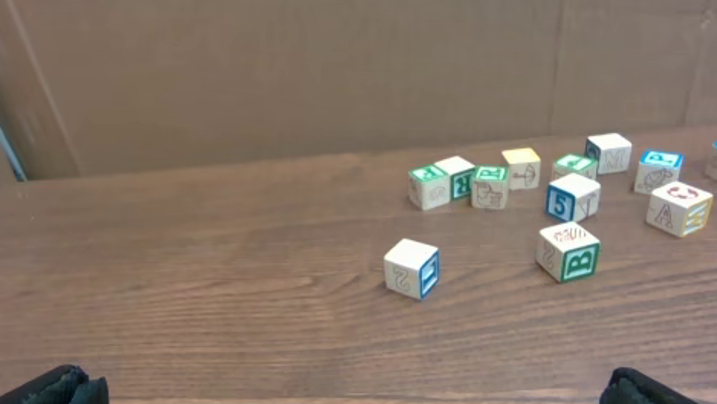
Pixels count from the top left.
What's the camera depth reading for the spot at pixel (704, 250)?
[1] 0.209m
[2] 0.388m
[2]
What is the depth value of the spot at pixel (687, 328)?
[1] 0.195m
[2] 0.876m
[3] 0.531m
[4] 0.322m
[4]
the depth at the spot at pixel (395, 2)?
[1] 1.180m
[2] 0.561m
[2]
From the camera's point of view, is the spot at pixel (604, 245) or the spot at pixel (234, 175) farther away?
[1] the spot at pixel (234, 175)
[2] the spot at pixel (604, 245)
[1]
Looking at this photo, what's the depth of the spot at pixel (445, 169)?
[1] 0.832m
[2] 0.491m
[2]
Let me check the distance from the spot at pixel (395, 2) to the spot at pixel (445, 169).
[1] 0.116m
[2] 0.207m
[2]
